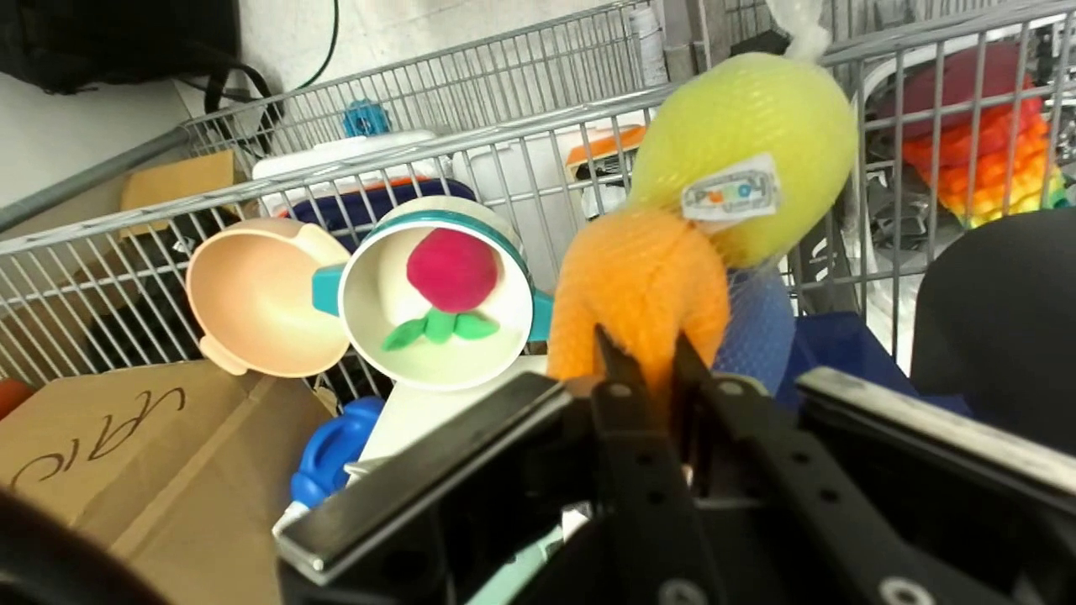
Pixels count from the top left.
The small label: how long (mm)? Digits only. 26
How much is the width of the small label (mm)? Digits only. 15
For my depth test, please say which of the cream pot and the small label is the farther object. cream pot
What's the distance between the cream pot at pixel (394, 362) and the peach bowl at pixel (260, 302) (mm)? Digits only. 130
